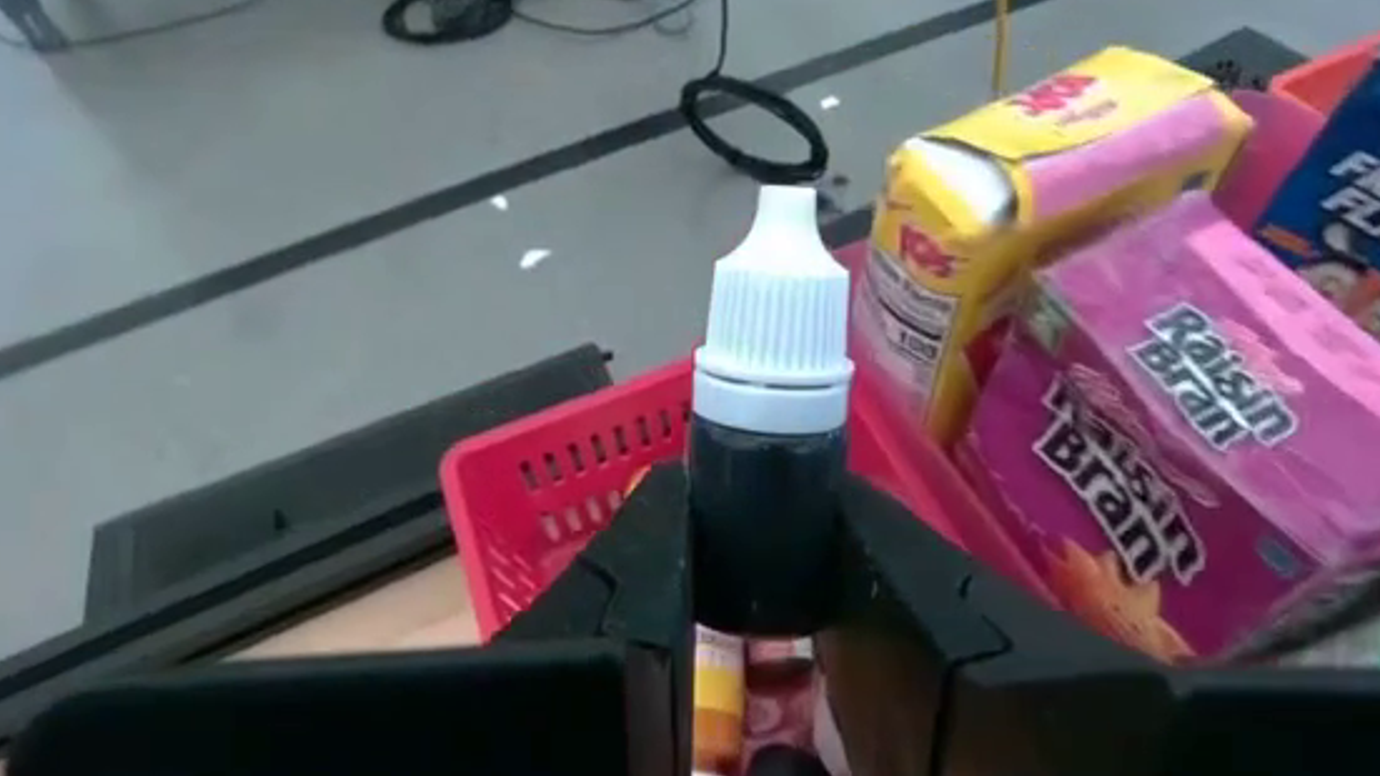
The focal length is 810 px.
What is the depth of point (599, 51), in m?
1.802
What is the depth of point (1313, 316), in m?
0.146
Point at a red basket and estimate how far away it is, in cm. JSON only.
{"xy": [539, 474], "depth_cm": 22.9}
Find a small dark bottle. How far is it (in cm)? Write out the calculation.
Pixel: (767, 441)
Edges: (754, 635), (787, 188)
Size in pixels = √((787 - 754)² + (635 - 188)²) = 448 px
Real size ≈ 4.8 cm
Distance from the camera = focal length × real size / size in pixels = 810 × 4.8 / 448 = 8.7 cm
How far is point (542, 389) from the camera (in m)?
0.693
